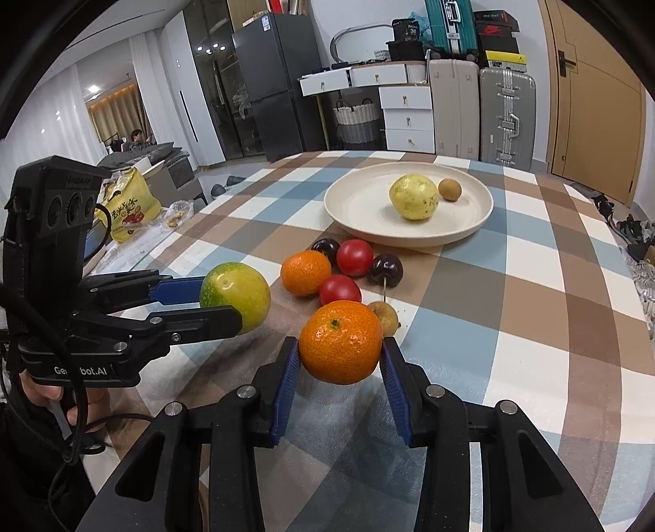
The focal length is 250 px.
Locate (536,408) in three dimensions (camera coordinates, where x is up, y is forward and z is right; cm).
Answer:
(-7.8, 10.6, 12.3)

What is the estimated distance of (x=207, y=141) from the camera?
2.40 m

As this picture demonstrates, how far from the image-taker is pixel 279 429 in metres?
0.07

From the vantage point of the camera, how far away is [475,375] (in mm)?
136

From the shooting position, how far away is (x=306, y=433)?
0.428 feet

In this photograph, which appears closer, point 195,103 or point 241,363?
point 241,363

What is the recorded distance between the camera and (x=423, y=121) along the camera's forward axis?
4.209 ft

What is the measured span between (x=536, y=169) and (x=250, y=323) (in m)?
2.15

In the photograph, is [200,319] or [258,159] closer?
[200,319]

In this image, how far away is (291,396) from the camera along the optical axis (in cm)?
9.3

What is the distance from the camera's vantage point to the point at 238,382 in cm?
16.2

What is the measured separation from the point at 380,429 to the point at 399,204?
20.4 centimetres

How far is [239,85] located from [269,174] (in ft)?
7.22

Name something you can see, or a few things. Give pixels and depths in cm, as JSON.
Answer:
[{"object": "fridge", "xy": [270, 86], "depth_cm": 152.1}, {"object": "plate", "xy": [352, 213], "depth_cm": 29.2}]

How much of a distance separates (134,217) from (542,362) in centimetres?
109.5

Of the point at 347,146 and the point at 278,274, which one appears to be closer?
the point at 278,274

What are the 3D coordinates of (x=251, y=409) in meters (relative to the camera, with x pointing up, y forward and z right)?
(-0.042, 0.073, -0.030)

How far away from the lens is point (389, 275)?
0.19 metres
